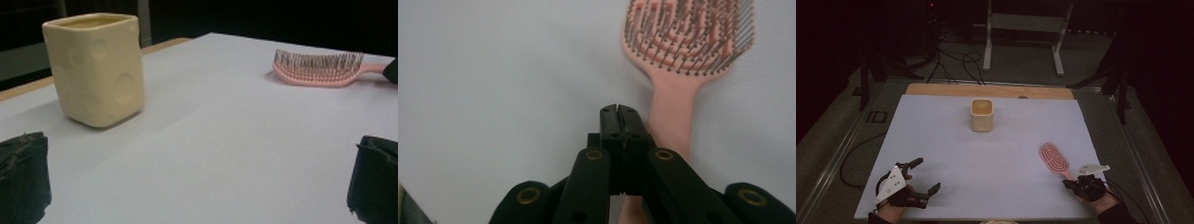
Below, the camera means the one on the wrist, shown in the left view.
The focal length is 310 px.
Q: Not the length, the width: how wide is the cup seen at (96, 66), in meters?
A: Roughly 0.099 m.
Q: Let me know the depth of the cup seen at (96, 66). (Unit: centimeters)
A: Roughly 30.0 cm.
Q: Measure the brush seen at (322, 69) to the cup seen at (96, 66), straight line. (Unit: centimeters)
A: Roughly 31.7 cm.
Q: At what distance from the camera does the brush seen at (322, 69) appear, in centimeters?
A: Roughly 42.9 cm.
